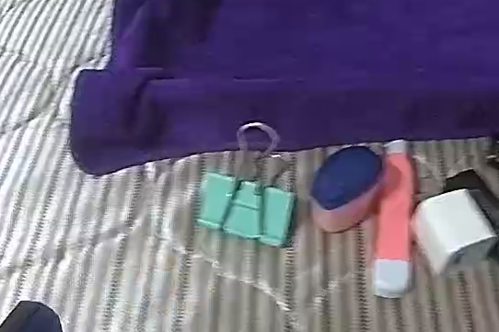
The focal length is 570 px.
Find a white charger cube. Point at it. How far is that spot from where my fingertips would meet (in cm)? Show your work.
Where the fingertips would meet: at (300, 291), depth ≈ 13.1 cm
White charger cube: at (450, 230), depth ≈ 24.0 cm
Forward = object depth - fingertip depth = 24.0 - 13.1 = 10.9 cm
Right of the fingertips ≈ 6.6 cm
Down from the fingertips ≈ 0.3 cm
Total distance = √(forward² + right² + down²) = √(10.9² + 6.6² + 0.3²) = 12.7 cm
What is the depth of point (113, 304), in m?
0.236
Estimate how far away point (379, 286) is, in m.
0.240
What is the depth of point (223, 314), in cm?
23.6
